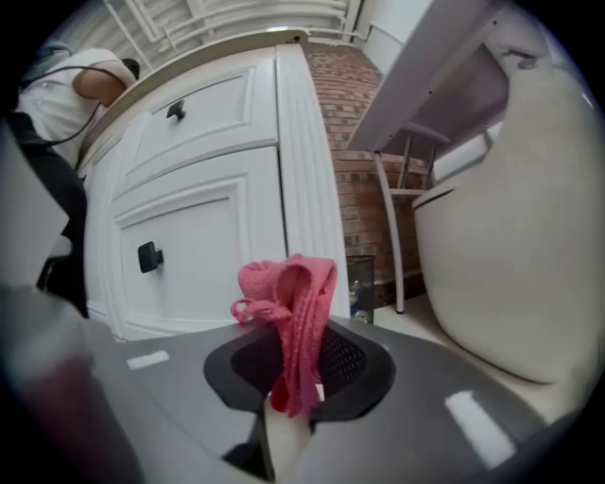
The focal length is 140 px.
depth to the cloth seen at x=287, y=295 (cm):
8.5
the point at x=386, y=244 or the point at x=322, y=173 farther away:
point at x=386, y=244
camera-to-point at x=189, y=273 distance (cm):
12.4
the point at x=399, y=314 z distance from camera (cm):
53.3
